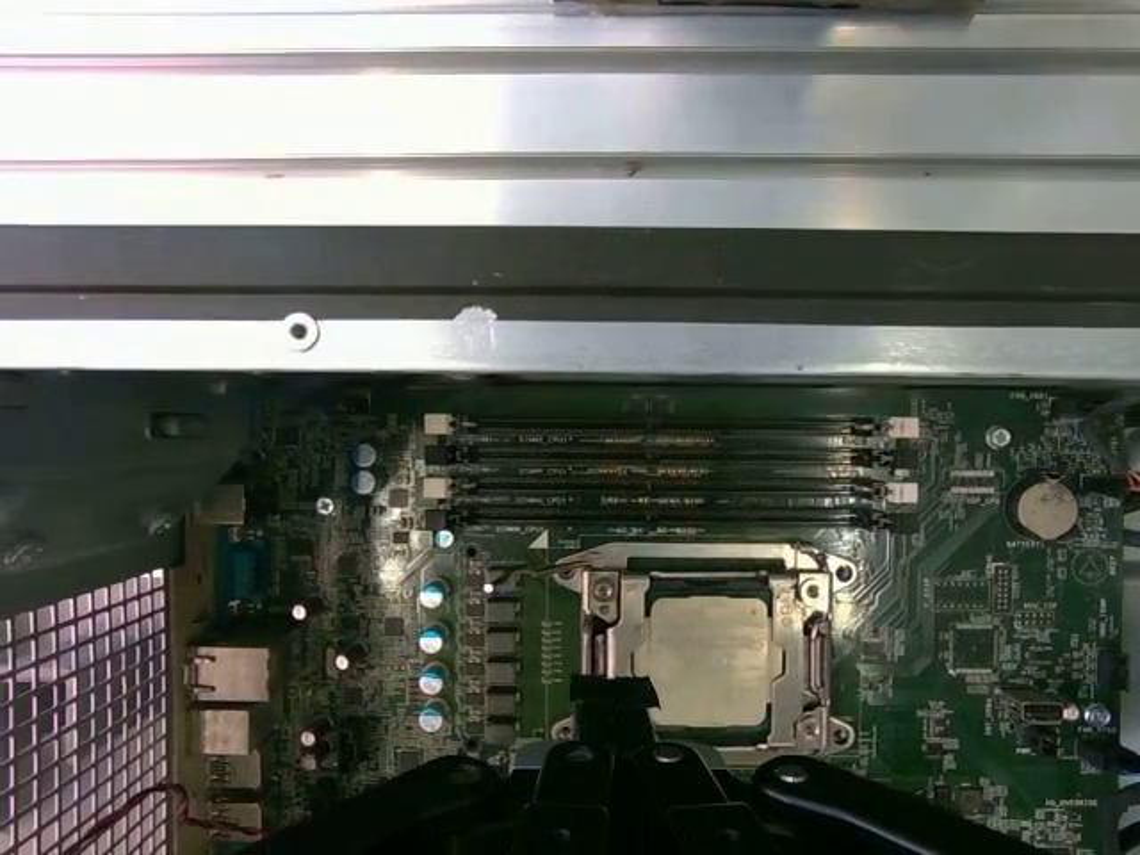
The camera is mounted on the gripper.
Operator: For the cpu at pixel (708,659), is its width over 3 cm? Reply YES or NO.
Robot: YES.
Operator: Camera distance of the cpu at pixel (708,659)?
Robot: The depth is 9.3 in.
